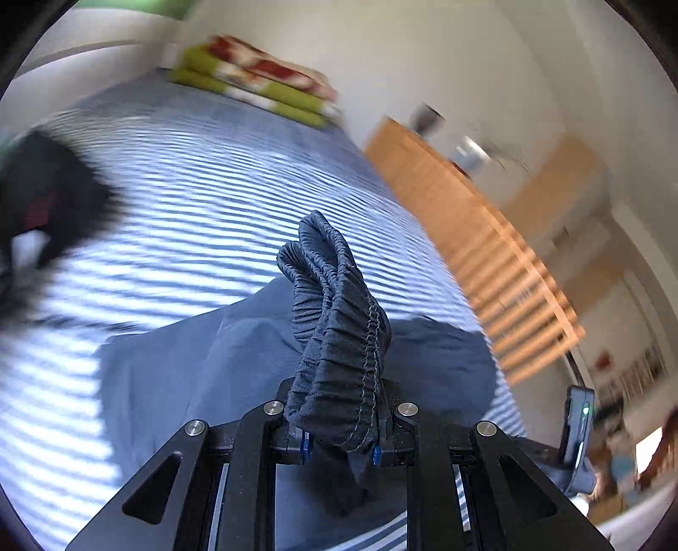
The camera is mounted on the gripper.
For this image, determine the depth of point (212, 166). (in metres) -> about 0.52 metres
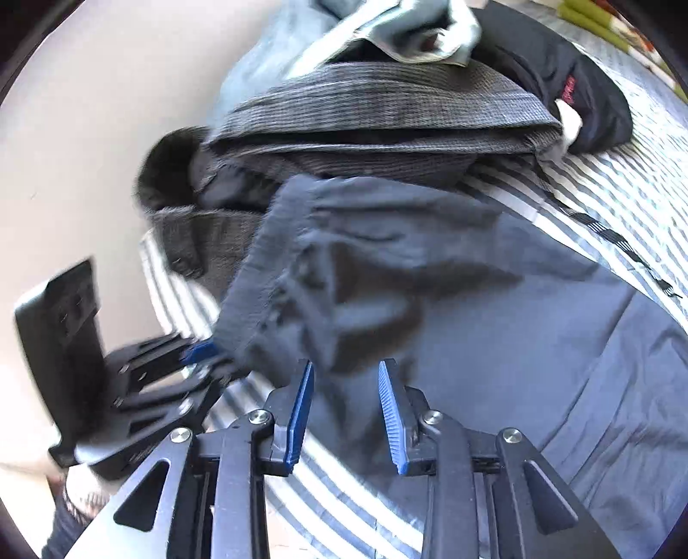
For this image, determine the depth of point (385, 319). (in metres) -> about 0.14 metres
